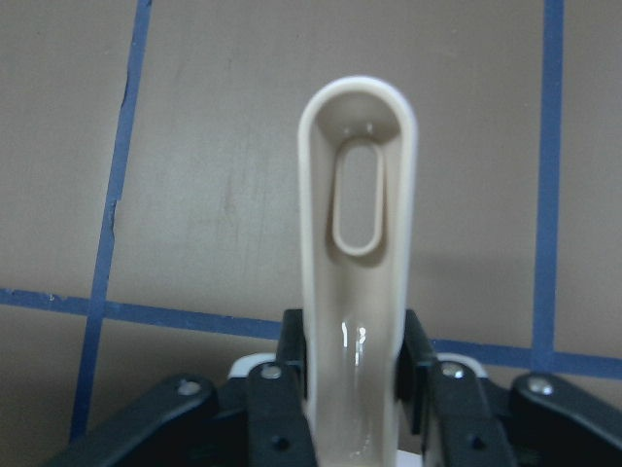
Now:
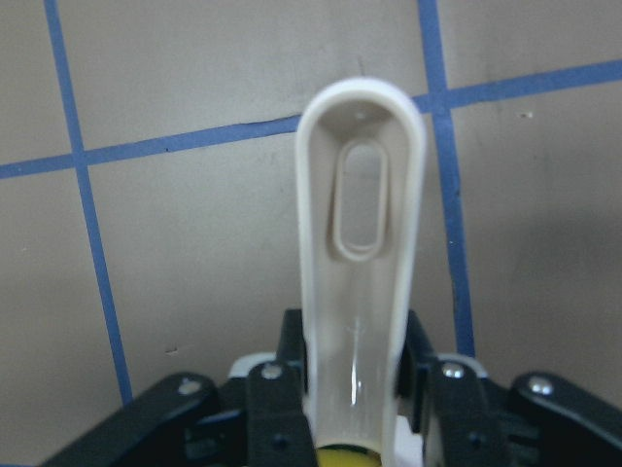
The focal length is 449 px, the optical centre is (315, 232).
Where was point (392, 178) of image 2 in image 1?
moved
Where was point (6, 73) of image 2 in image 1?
out of view
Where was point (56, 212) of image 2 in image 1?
out of view
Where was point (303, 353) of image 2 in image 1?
on the gripper
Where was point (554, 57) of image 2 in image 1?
out of view
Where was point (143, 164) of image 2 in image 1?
out of view
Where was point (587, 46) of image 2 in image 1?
out of view
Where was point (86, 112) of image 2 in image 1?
out of view
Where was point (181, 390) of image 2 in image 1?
on the gripper
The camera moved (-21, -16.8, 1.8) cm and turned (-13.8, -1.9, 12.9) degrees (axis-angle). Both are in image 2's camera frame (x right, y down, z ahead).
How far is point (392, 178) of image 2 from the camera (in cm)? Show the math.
Match in image 1: it moved, so can't triangulate
Depth by eye ≈ 15.3 cm
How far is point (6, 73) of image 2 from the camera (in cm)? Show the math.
Match in image 1: out of view, so can't triangulate
Depth by eye ≈ 32.6 cm
